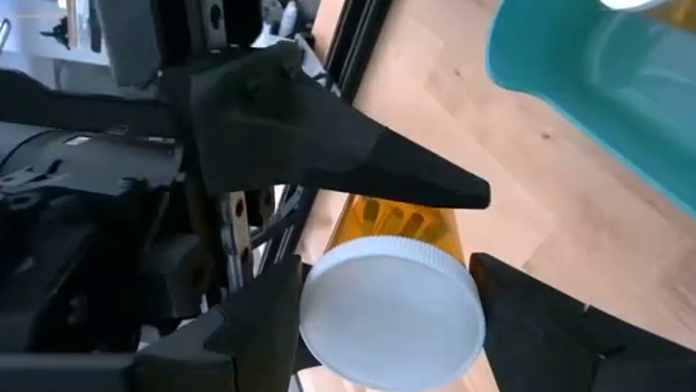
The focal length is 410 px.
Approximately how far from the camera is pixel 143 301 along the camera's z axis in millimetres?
128

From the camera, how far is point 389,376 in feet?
0.336

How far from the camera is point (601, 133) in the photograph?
0.720 ft

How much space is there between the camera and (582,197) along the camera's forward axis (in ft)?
0.897

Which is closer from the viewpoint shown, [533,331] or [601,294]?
[533,331]

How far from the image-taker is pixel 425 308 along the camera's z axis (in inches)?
3.67

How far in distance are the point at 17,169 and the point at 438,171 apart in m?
0.137

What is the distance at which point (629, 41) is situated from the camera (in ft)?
0.807

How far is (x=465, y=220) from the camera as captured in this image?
364mm

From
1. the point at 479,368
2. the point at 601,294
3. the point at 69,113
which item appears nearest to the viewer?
the point at 69,113

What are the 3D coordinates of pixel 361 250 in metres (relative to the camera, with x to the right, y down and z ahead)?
(0.003, 0.012, 0.092)

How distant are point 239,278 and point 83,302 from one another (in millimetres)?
54

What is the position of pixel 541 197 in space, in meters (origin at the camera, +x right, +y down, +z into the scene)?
(0.141, 0.001, 0.299)

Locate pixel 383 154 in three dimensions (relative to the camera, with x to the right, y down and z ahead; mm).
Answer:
(10, -11, 114)

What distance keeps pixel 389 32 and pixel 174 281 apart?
41.7cm

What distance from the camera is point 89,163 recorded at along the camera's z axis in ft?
0.432

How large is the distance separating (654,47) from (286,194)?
0.512 meters

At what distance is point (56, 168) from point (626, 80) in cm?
29.3

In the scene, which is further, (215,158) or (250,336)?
(215,158)

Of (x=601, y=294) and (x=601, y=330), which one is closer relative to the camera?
(x=601, y=330)

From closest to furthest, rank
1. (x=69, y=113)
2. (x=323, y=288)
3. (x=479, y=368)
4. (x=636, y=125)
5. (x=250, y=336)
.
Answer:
(x=250, y=336), (x=323, y=288), (x=69, y=113), (x=636, y=125), (x=479, y=368)

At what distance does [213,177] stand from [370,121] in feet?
0.166

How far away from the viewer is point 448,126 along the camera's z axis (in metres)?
0.385
